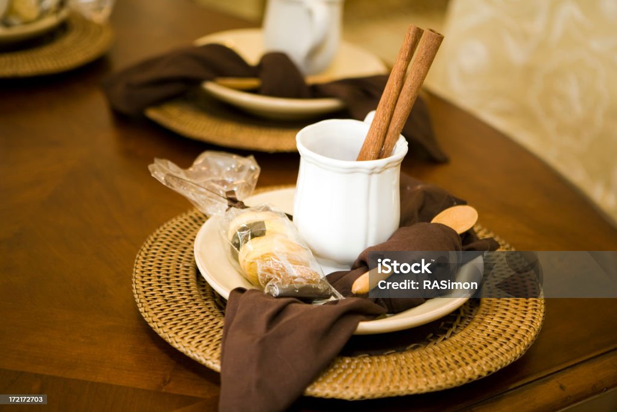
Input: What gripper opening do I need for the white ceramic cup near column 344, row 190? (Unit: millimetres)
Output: Around 81 mm.
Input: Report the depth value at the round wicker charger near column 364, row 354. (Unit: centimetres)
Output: Around 68.6 cm.
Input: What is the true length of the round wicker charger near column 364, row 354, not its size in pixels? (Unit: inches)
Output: Around 11.7 in.
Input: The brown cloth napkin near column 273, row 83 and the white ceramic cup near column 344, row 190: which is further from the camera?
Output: The brown cloth napkin.
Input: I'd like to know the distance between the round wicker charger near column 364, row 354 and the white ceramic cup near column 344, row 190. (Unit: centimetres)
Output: Around 12.6 cm.
